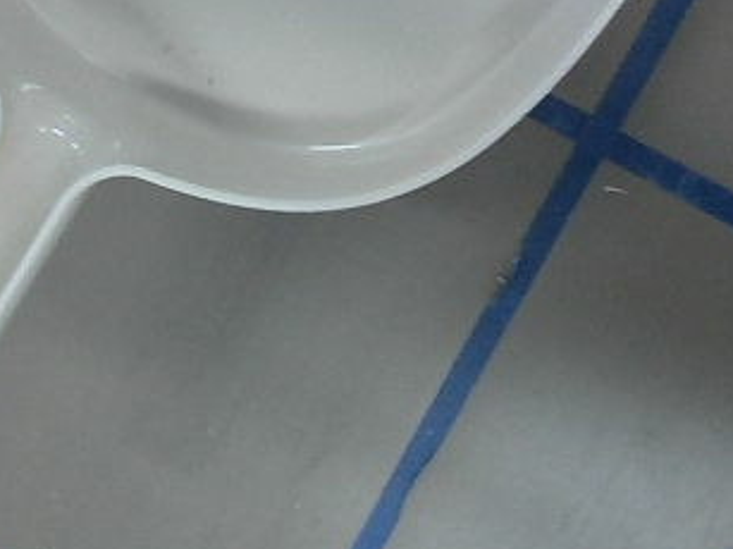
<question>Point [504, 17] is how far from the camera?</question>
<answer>I'd say 0.351 m.</answer>
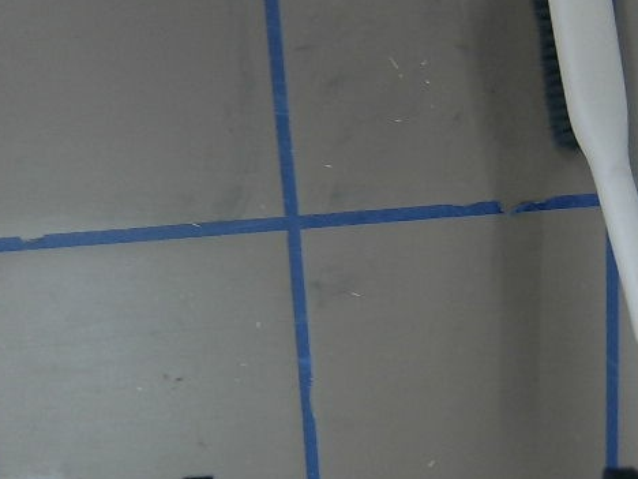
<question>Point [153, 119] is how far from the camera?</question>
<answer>I'd say 0.442 m.</answer>
